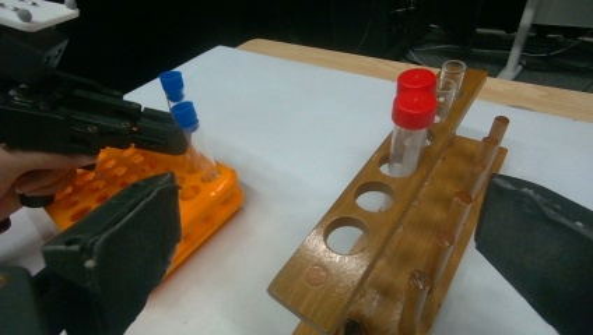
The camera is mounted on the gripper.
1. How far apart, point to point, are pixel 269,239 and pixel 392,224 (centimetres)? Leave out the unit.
13.5
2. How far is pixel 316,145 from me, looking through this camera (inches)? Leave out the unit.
13.6
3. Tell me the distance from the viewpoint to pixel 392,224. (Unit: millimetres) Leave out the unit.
154
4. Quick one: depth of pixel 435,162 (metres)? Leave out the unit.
0.187
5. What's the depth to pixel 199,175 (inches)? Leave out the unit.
10.4
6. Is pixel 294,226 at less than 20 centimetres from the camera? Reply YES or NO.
NO
